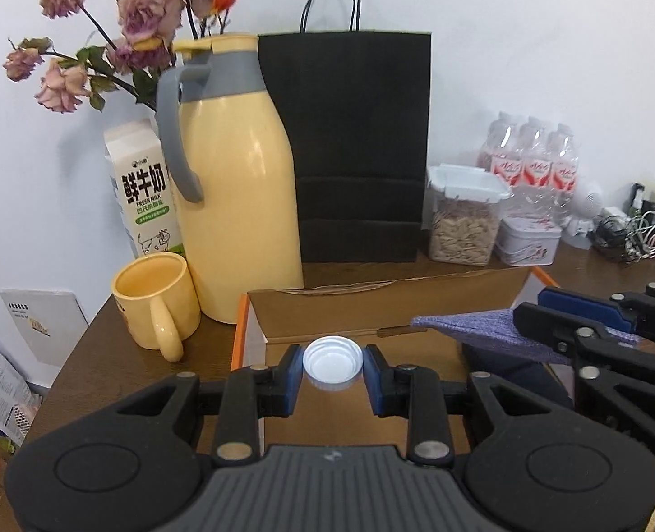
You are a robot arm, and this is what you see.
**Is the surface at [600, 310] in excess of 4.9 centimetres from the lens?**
yep

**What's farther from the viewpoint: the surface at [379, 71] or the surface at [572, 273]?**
surface at [572, 273]

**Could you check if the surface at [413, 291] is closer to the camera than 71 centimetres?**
yep

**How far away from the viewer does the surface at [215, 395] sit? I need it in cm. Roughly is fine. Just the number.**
9

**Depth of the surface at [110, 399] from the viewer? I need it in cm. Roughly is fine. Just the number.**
28

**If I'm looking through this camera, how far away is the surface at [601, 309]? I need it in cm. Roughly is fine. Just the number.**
12

